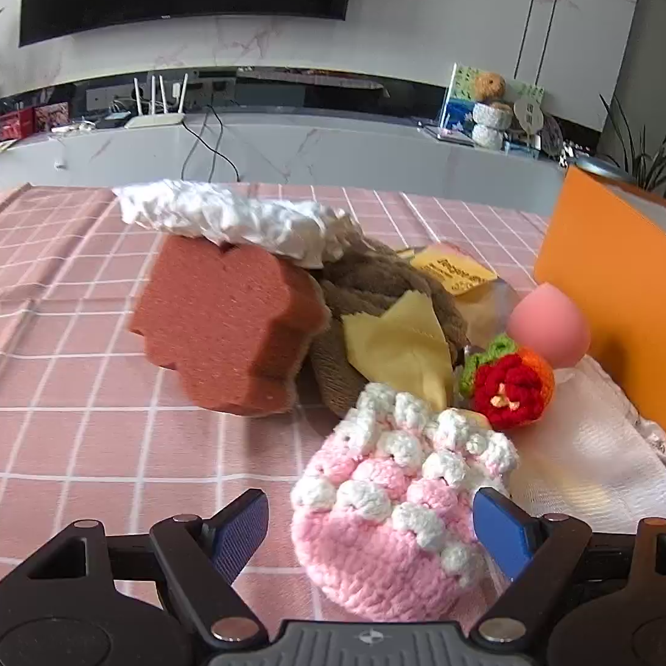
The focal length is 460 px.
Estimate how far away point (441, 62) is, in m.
1.328
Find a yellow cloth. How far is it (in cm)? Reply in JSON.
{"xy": [400, 348], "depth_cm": 21.5}
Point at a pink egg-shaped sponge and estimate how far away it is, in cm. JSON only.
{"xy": [545, 323], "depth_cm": 24.1}
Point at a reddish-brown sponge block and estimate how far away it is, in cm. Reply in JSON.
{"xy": [234, 318], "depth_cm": 18.5}
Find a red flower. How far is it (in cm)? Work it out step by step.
Location: (508, 387)
Endpoints: (472, 404), (541, 380)
Apparent size = √((541 - 472)² + (404 - 380)²) = 73 px
True size ≈ 3.4 cm
Depth = focal length · true size / apparent size = 460 · 3.4 / 73 = 21.4 cm
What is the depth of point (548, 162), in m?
1.447
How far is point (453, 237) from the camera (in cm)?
43.3
